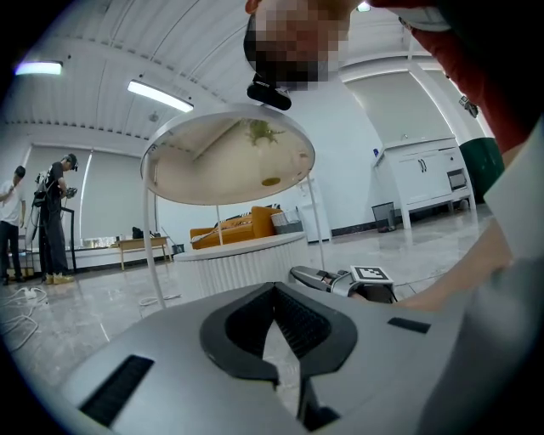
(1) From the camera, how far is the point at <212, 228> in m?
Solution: 2.16
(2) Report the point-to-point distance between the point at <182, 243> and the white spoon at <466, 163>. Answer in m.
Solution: Not in this picture.
